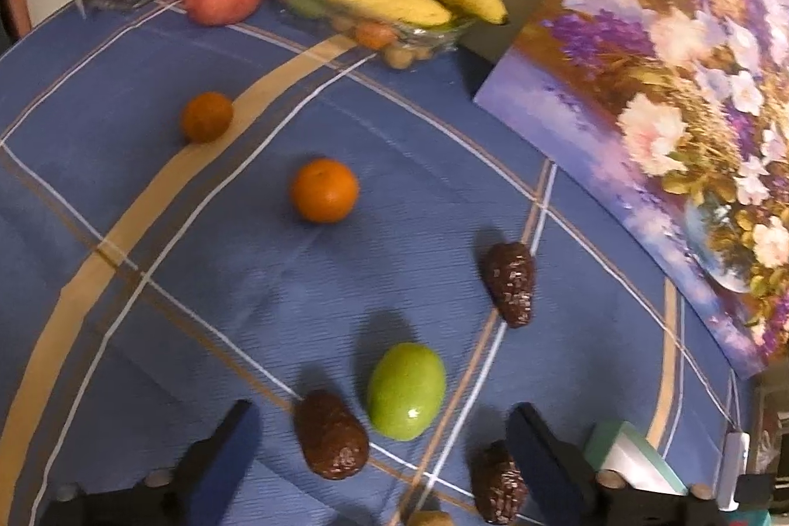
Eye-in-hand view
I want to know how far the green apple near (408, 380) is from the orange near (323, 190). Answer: ~11.0 centimetres
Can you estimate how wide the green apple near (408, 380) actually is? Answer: ~3.8 centimetres
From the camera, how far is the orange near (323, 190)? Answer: ~18.9 centimetres
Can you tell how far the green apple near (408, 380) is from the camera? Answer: ~16.8 centimetres
